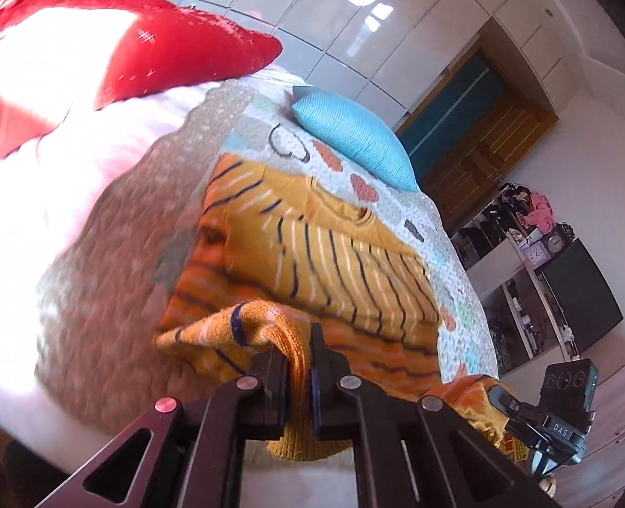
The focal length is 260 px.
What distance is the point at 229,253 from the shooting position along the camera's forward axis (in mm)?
257

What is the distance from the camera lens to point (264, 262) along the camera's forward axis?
278 mm

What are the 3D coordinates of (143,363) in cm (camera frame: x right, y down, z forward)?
(-12.9, 8.4, 16.0)

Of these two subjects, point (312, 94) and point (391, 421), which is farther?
point (312, 94)

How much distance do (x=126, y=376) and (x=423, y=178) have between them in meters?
3.700

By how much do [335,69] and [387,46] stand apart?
47.0 cm

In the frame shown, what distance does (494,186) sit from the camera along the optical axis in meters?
2.178

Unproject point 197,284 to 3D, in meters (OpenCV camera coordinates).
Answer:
(-0.105, 0.028, 0.224)

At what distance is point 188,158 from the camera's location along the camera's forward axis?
335 mm

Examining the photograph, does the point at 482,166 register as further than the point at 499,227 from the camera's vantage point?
Yes

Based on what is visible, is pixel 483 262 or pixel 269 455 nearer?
pixel 269 455

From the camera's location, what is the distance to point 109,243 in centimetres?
19.8

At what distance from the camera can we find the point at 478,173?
7.957ft

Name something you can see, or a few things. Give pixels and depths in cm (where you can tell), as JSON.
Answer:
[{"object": "turquoise pillow", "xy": [352, 132], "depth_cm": 62.6}, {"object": "white sheet", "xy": [44, 197]}, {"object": "heart-patterned quilt", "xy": [391, 197]}, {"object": "red cushion", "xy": [181, 46]}, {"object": "mustard striped sweater", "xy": [327, 256], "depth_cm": 35.8}]

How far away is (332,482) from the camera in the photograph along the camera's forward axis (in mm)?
180

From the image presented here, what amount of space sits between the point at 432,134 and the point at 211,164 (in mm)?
3340

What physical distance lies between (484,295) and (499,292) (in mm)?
128

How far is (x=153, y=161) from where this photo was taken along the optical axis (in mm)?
288
